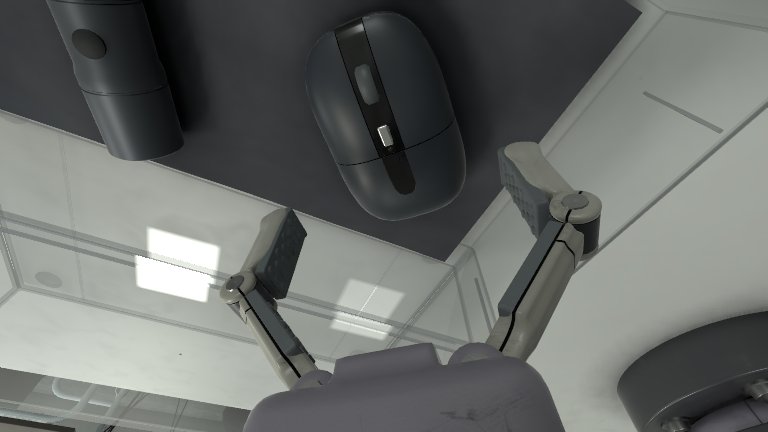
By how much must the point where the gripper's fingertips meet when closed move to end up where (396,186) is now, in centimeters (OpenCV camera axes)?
(0.2, -0.8, 2.6)

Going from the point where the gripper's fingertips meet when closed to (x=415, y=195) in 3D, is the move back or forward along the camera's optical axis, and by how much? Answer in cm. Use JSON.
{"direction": "forward", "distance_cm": 3.1}

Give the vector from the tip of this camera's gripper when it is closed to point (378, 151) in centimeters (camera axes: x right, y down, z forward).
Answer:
(-0.6, -2.2, 1.6)

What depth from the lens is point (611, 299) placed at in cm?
27.6

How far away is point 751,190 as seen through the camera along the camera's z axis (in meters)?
0.211

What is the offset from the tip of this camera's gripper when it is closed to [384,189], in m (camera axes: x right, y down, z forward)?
(-0.004, -0.006, 0.028)

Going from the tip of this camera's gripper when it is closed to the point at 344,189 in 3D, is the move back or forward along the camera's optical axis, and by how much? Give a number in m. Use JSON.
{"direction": "forward", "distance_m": 0.071}

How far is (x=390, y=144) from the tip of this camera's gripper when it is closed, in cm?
2.9

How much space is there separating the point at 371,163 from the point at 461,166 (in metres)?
0.044

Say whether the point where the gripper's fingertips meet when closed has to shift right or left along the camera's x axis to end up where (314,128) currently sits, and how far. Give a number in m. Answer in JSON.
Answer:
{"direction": "left", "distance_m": 0.041}

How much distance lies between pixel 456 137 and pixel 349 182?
54 millimetres

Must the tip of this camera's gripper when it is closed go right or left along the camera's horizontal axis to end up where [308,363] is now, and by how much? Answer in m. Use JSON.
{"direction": "left", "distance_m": 0.022}

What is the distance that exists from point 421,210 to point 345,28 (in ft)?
0.290

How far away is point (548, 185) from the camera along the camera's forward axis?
0.312ft

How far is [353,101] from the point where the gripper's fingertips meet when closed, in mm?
45

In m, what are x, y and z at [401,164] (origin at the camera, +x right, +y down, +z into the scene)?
(0.008, -0.023, 0.148)

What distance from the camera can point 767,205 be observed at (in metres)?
0.218

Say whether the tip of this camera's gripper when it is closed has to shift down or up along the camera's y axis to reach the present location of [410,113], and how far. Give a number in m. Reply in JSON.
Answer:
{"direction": "up", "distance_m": 0.036}

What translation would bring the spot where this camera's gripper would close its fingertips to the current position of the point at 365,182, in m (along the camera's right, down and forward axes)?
(-0.013, -0.009, 0.027)

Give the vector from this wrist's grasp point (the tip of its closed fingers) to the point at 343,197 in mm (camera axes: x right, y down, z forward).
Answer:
(-29, -5, 74)
